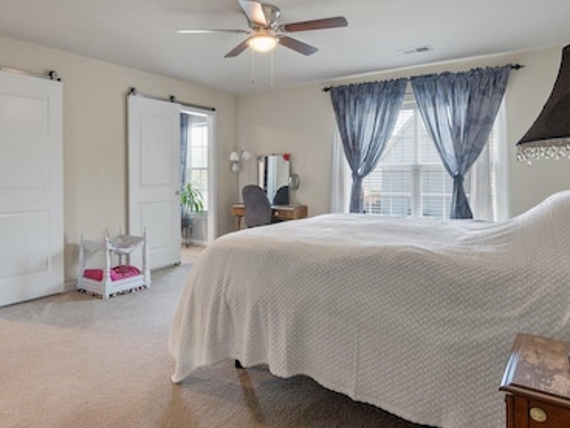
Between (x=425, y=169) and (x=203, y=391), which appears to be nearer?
(x=203, y=391)

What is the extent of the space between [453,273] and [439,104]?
141 inches

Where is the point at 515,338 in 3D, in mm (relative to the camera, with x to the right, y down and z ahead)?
(780, 424, 1506)

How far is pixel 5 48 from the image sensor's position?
11.6 feet

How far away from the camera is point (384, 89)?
5.12 m

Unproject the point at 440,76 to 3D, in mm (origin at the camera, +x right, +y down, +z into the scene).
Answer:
(1737, -1568, 4779)

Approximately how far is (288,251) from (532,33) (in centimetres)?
341

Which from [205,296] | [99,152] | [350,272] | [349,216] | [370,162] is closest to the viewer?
[350,272]

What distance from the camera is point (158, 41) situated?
12.2 ft

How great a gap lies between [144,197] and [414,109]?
3486mm

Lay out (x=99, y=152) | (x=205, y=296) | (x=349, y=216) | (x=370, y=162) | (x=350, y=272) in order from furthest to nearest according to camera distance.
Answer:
1. (x=370, y=162)
2. (x=99, y=152)
3. (x=349, y=216)
4. (x=205, y=296)
5. (x=350, y=272)

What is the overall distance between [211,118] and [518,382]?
17.6 ft

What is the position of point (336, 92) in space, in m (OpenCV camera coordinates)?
(0.65, -1.61, 5.40)

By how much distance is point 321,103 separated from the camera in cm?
563

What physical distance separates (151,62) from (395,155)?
3.16 m

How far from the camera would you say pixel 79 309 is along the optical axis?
11.7ft

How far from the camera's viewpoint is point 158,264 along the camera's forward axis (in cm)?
521

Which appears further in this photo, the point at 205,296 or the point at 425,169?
the point at 425,169

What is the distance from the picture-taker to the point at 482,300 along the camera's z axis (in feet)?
5.47

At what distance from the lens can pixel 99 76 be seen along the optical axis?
4.33 m

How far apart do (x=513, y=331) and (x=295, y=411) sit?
110 centimetres

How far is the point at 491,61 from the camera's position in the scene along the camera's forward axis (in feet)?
15.2

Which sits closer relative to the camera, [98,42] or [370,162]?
[98,42]
